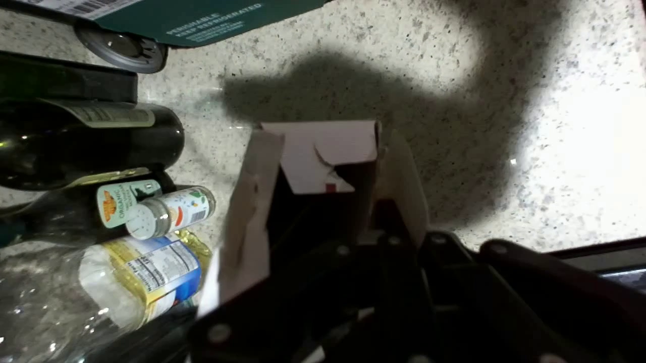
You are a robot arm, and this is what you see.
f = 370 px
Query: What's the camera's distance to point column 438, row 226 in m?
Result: 0.389 m
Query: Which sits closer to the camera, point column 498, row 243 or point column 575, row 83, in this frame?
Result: Point column 498, row 243
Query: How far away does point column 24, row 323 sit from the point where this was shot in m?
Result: 0.355 m
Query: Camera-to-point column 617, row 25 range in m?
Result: 0.316 m
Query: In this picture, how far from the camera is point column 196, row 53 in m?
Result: 0.459 m
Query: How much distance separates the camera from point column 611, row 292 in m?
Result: 0.099 m
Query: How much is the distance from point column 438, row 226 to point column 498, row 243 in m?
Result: 0.273 m
